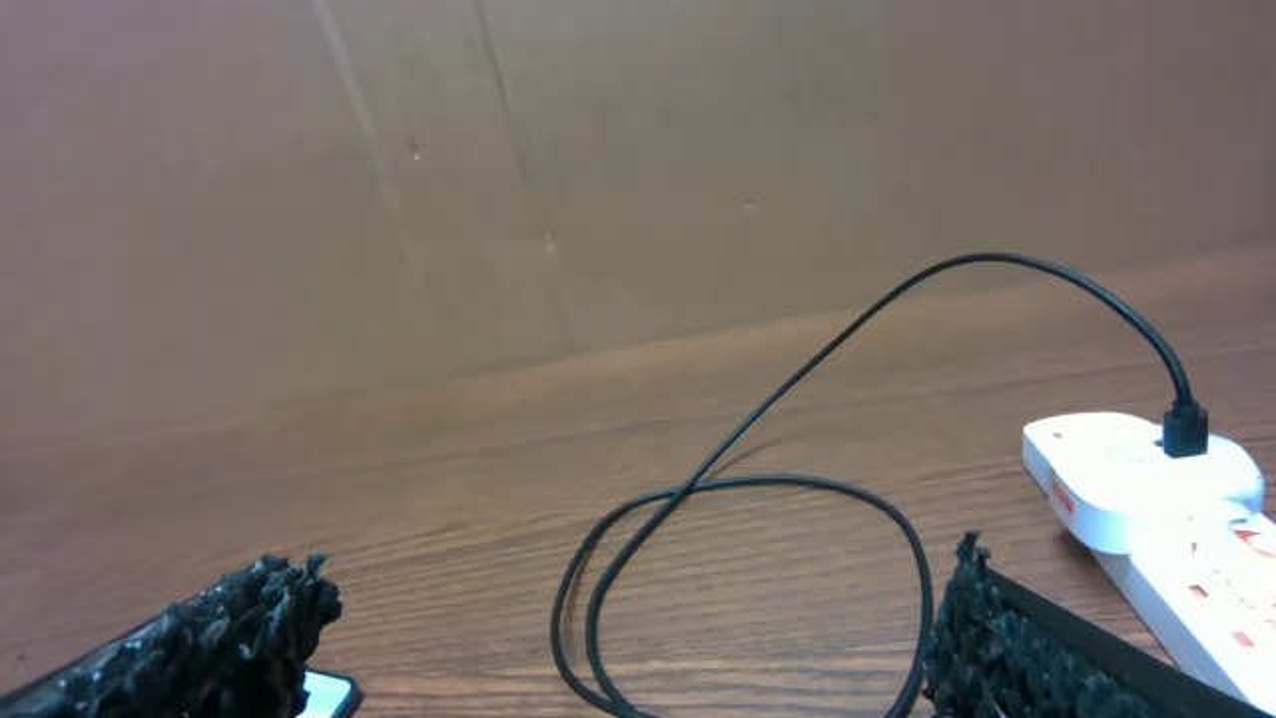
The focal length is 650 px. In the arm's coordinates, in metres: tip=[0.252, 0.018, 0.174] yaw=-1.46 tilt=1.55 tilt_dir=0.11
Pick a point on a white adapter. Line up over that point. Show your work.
White adapter: at (1163, 511)
Going straight down, the gripper lands: below the image
Offset right in the image ≈ 0.184 m
Offset up in the image ≈ 0.132 m
Image right, in the arm's axes = (cos(yaw), sin(yaw)) = (cos(-1.46), sin(-1.46)) = (0.111, -0.994)
Image up, in the arm's axes = (-sin(yaw), cos(yaw)) = (0.994, 0.111)
Move = offset right × image right + offset up × image up = 0.184 × (0.111, -0.994) + 0.132 × (0.994, 0.111) = (0.152, -0.168) m
New position = tip + move = (0.252, 0.018) + (0.152, -0.168) = (0.404, -0.150) m
Length of the move = √(0.152² + (-0.168)²) = 0.227 m
Already lined up (within 0.02 m)? 0.227 ≥ 0.02, so no
